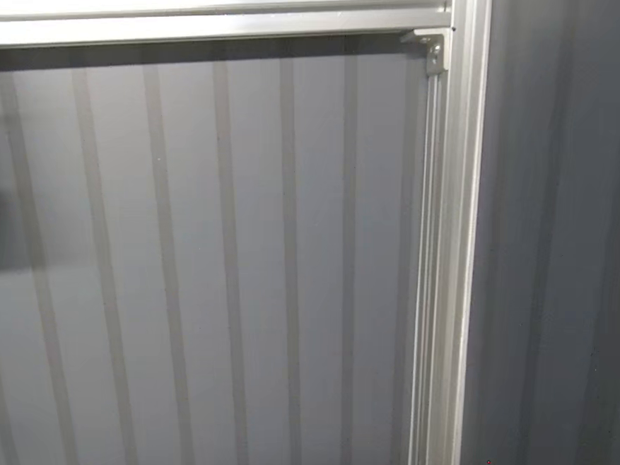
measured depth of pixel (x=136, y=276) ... 41 centimetres
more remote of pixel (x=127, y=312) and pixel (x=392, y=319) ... pixel (x=392, y=319)
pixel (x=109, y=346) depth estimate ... 41 centimetres
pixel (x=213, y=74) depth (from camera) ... 40 centimetres
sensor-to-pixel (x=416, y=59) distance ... 44 centimetres
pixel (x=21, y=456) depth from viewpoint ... 41 centimetres
